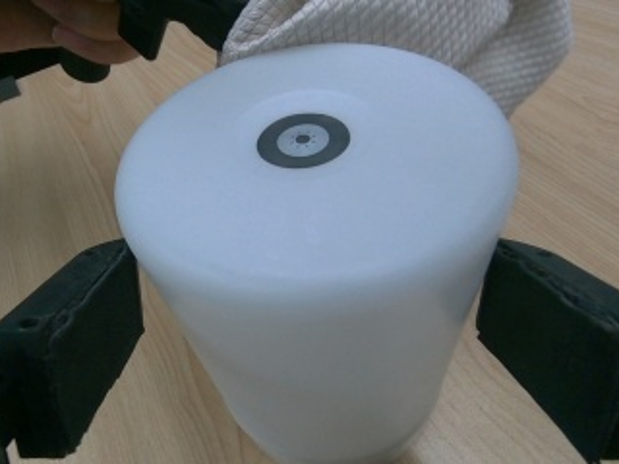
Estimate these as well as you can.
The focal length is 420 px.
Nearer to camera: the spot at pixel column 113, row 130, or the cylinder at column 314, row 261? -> cylinder at column 314, row 261
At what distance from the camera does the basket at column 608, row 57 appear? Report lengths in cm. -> Basket not found
